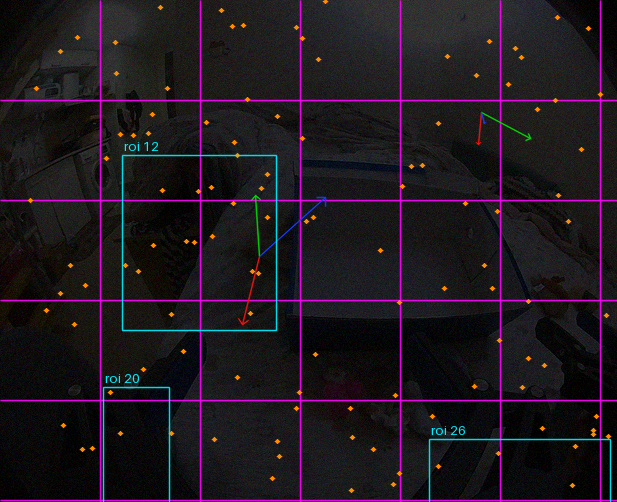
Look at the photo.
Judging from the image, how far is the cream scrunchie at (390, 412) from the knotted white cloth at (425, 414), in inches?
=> ~1.7 inches.
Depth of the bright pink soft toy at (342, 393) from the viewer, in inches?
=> ~8.8 inches.
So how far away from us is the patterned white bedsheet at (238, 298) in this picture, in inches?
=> ~14.5 inches.
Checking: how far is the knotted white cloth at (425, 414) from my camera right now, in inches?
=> ~7.9 inches.
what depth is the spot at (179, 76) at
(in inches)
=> ~45.9 inches.
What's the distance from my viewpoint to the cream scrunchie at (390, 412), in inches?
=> ~8.8 inches.
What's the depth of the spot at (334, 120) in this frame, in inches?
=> ~52.8 inches.
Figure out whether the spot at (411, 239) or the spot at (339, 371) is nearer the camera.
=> The spot at (339, 371).
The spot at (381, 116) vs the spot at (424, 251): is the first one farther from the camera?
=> Yes.
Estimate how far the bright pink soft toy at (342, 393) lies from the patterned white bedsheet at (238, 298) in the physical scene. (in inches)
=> ~8.7 inches.
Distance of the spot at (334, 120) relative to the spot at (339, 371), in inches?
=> ~60.0 inches.
